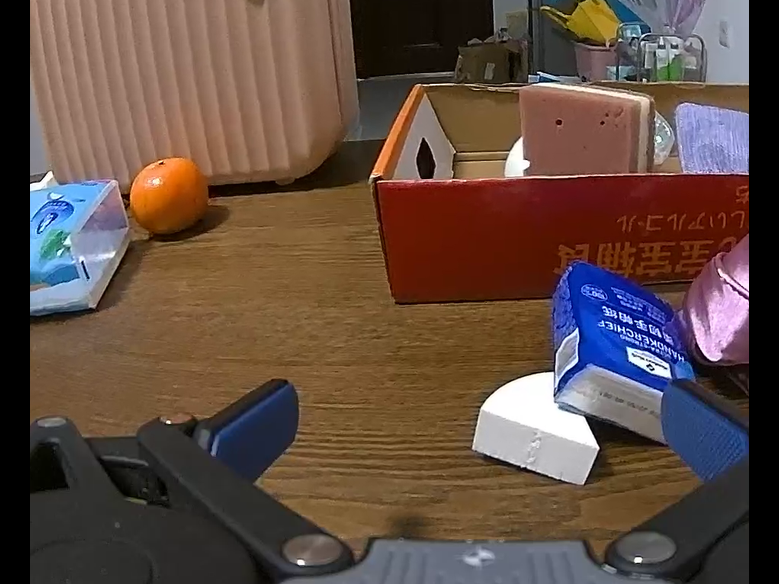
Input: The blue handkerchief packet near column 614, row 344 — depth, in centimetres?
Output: 19.1
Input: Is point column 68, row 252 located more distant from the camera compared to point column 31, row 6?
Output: nope
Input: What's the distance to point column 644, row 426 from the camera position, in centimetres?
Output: 19.0
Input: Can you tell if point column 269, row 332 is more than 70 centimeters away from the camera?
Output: nope
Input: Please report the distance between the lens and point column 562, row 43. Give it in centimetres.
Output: 263.3
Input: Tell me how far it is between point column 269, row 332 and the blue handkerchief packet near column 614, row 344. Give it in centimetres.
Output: 17.9
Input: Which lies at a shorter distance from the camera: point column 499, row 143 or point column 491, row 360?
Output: point column 491, row 360
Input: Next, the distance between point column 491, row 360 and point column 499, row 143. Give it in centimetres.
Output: 27.0
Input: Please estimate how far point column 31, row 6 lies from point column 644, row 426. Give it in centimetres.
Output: 55.8
